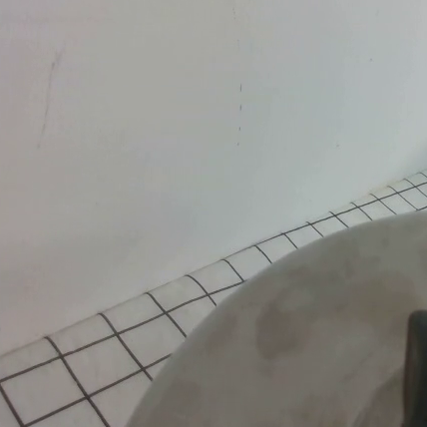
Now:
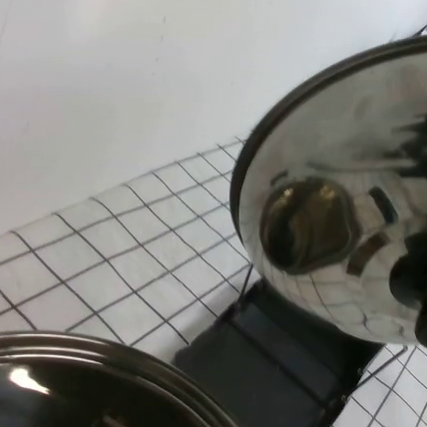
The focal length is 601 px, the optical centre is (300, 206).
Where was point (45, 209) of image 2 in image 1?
[138, 290]
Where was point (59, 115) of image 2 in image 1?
[141, 197]
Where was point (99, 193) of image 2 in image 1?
[196, 270]
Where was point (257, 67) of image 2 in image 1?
[364, 139]
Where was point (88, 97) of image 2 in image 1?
[170, 178]
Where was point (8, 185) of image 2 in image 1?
[95, 267]
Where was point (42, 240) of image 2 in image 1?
[132, 324]
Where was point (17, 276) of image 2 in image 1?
[100, 362]
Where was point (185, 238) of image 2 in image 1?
hidden
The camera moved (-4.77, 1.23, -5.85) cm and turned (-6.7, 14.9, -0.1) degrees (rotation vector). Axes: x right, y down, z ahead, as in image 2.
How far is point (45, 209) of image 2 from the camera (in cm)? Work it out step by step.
Match in image 1: (138, 290)
Lens distortion: small
Corrected for the turn = (138, 290) rotated by (6.7, -14.9, 0.1) degrees = (-44, 224)
Parallax in x = -44 - 45 = -89 px
Pixels from centre = -44 - 300 = -344 px
Depth = (focal length · move right - pixels from centre · move ahead) / parallax = (601 · (-4.77) - (-344) · (-5.85)) / (-89) = (-2866.77 - 2012.4) / (-89) = -4879.17 / (-89) = 54.8 cm
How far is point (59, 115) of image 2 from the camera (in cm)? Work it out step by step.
Match in image 1: (141, 197)
Lens distortion: small
Corrected for the turn = (141, 197) rotated by (6.7, -14.9, 0.1) degrees = (-46, 120)
Parallax in x = -46 - 59 = -105 px
Pixels from centre = -46 - 300 = -346 px
Depth = (focal length · move right - pixels from centre · move ahead) / parallax = (601 · (-4.77) - (-346) · (-5.85)) / (-105) = (-2866.77 - 2024.1) / (-105) = -4890.87 / (-105) = 46.6 cm
